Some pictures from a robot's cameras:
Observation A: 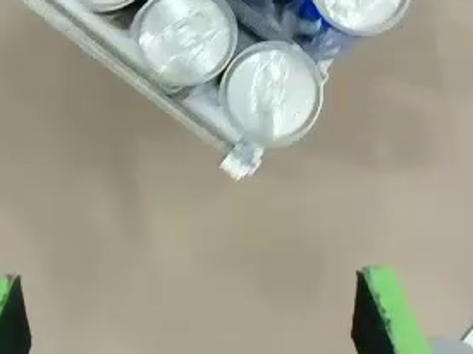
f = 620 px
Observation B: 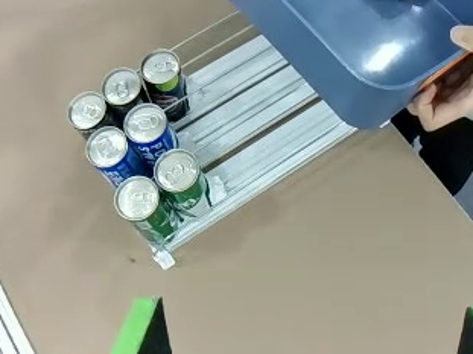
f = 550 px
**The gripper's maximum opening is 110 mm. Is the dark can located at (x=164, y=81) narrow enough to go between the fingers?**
yes

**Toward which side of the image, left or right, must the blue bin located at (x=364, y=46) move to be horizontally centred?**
left

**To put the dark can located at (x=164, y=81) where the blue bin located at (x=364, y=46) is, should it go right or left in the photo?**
right

